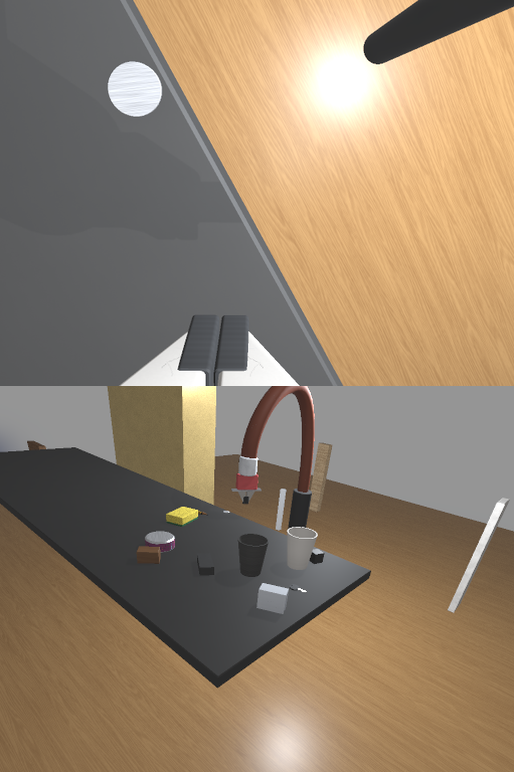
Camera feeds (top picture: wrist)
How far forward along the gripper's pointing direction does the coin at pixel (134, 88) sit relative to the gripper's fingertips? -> 6.1 centimetres.
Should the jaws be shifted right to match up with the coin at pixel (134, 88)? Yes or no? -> No.
